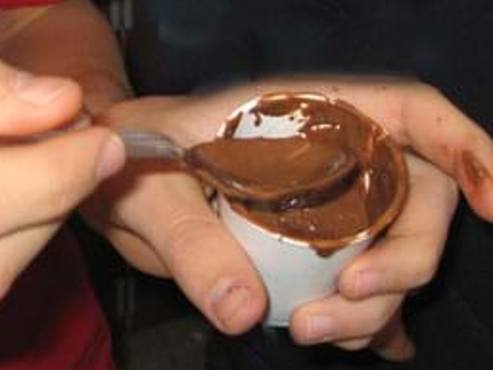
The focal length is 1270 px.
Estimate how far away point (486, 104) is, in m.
0.393
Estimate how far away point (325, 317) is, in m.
0.344
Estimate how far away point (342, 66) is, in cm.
44.3
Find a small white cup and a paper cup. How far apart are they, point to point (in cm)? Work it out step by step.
Small white cup: at (294, 254), depth ≈ 33.1 cm
Paper cup: at (321, 225), depth ≈ 34.9 cm
Offset in the image plane ≈ 1.2 cm
Depth offset = 34.9 − 33.1 = 1.8 cm
Straight-line distance = √(offset in the image plane² + depth offset²) = √(1.2² + 1.8²) = 2.2 cm
